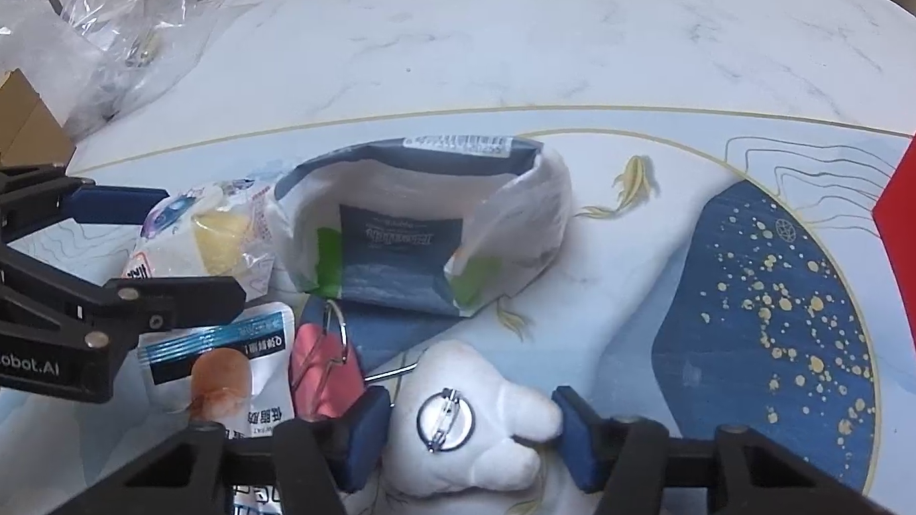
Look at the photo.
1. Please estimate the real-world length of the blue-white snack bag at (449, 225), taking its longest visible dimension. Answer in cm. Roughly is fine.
10 centimeters
